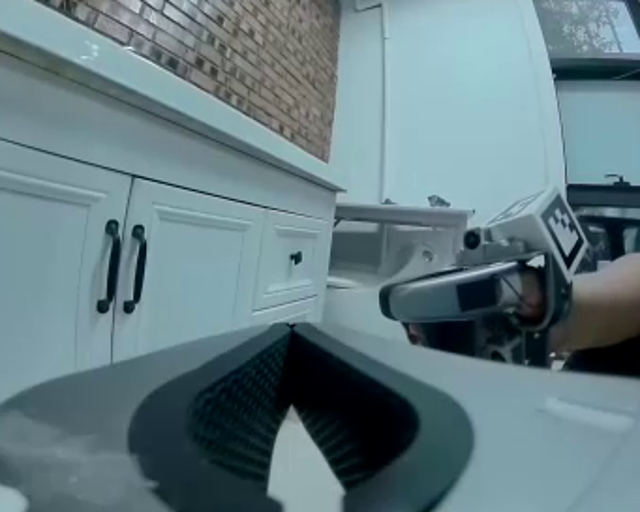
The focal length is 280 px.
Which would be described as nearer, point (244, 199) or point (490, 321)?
point (490, 321)

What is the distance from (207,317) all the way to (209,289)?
5.2 centimetres

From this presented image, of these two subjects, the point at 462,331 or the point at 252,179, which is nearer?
the point at 462,331

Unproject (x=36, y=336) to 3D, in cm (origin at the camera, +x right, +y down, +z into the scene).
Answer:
(-31.9, 12.0, 24.4)

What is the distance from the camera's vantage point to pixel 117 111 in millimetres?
271

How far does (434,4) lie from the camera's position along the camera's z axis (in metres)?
1.679

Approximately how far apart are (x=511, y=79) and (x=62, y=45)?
7.662 ft

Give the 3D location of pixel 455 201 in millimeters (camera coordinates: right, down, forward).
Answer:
(867, -312, 1738)

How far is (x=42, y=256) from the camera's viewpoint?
23.7 cm

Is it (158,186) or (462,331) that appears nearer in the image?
(462,331)

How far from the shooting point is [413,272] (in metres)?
1.190

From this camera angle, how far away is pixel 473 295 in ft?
0.663

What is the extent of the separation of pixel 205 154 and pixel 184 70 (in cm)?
61.6

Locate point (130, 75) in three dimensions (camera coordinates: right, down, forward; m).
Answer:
(-0.232, -0.211, 0.249)

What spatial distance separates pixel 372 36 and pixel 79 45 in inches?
95.51

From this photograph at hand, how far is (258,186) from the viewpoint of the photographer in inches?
22.38

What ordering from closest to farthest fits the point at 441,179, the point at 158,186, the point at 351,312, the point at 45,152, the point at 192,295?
the point at 45,152
the point at 158,186
the point at 192,295
the point at 351,312
the point at 441,179

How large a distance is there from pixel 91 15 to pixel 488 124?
2.151 metres

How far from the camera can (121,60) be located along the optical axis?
0.231 metres

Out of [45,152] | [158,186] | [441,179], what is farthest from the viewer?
[441,179]

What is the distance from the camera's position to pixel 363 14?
189.4 cm

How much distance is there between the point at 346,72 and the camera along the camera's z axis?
196.6 centimetres

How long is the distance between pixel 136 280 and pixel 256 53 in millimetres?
1202
